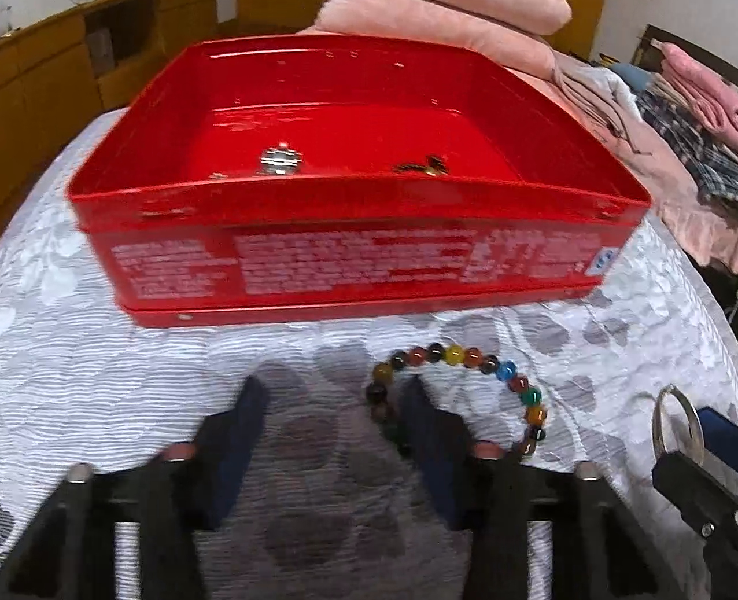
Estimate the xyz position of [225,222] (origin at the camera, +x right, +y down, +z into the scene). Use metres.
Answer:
(-0.041, -0.022, 0.095)

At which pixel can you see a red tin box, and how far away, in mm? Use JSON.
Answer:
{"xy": [355, 257], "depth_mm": 118}

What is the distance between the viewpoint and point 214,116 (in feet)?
0.819

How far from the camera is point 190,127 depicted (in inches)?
8.20

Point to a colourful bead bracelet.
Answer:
(465, 390)

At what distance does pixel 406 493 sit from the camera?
106mm

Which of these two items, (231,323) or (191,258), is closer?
(191,258)

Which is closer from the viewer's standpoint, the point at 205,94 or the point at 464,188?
the point at 464,188

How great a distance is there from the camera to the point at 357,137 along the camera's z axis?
0.808ft

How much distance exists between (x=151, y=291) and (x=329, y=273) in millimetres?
66

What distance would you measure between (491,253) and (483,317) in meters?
0.037

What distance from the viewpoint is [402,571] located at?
88mm

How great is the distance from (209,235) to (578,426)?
159 mm

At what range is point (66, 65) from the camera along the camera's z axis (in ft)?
2.687

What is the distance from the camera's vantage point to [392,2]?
2.044 feet

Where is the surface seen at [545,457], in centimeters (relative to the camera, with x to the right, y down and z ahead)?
(7.0, 6.1, 11.8)

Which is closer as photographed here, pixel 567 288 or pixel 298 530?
pixel 298 530

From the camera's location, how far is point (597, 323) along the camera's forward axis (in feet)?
0.536

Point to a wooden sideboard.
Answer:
(43,70)

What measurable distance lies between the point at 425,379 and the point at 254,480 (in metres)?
0.072
